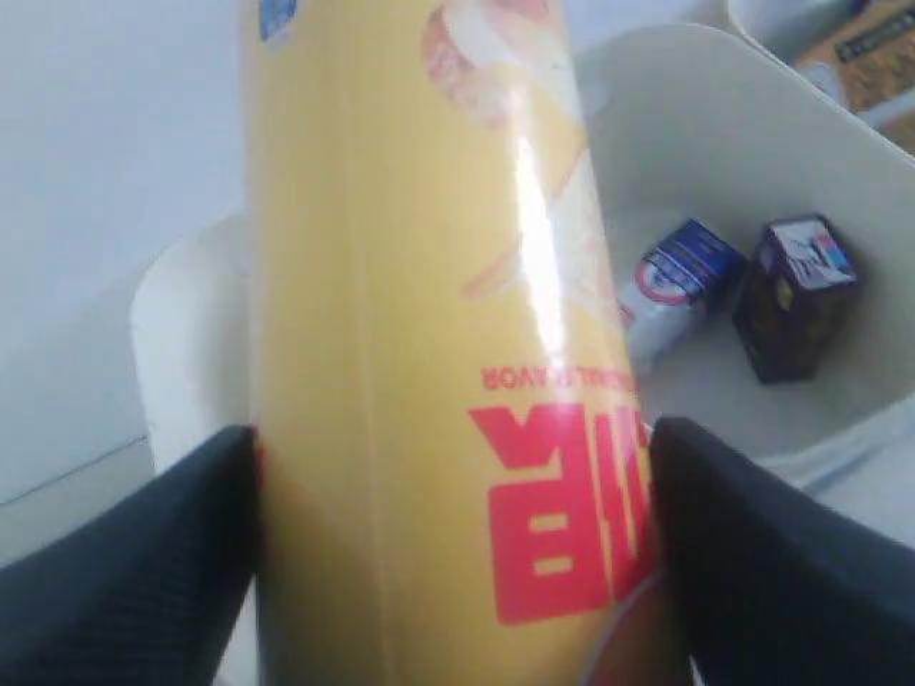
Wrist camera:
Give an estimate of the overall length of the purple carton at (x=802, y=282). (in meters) 0.101
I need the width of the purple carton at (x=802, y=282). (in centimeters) 5.6
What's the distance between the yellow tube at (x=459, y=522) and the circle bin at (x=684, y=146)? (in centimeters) 40.9
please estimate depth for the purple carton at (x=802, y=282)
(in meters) 0.356
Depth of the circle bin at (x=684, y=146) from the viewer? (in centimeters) 44.4
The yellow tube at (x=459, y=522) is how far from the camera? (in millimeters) 83
